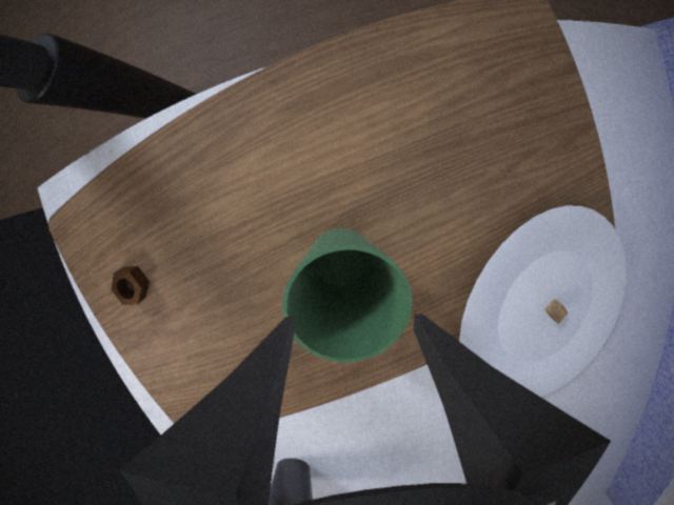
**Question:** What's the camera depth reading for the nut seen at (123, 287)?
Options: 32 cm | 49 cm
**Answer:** 32 cm

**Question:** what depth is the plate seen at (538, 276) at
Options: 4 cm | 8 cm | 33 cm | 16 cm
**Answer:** 33 cm

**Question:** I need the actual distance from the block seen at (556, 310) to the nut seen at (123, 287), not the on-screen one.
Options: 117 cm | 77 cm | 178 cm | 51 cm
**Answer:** 51 cm

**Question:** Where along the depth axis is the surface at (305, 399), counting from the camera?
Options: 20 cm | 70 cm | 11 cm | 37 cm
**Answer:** 37 cm

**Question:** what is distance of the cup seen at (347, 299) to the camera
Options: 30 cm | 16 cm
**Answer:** 30 cm

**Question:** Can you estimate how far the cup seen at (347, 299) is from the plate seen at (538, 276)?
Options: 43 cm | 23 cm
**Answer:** 23 cm

